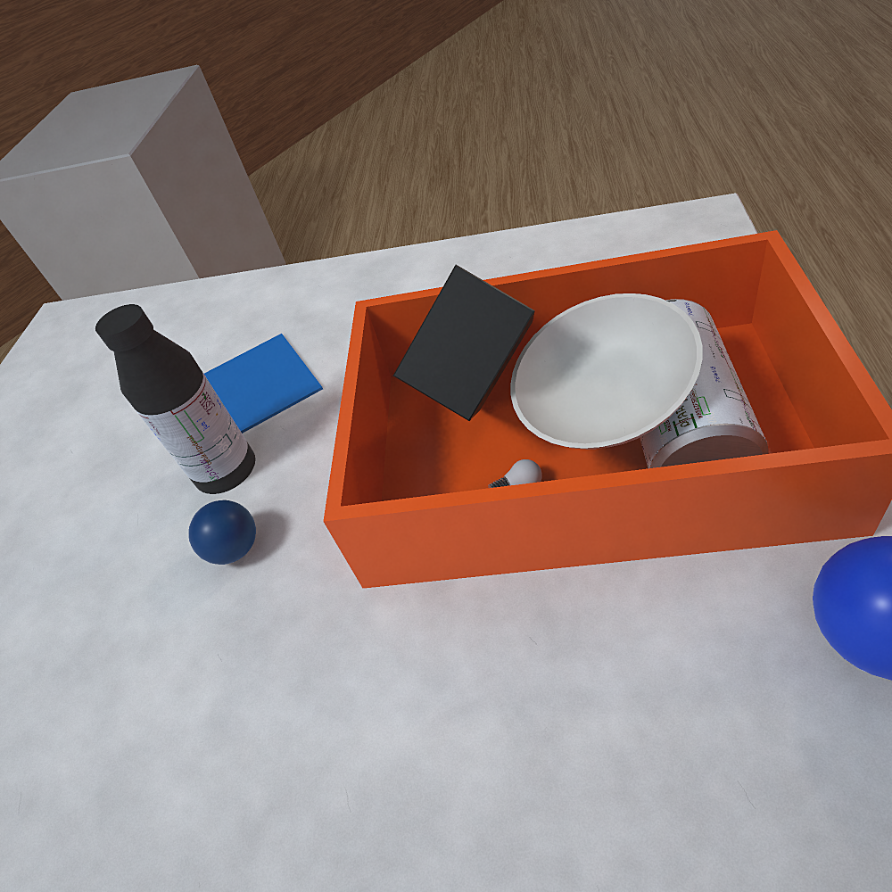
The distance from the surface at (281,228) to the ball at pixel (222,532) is 242.9 cm.
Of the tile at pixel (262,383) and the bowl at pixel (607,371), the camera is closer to the bowl.
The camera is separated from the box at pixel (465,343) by 38.3 cm.
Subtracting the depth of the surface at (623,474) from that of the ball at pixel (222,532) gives 7.9 cm.
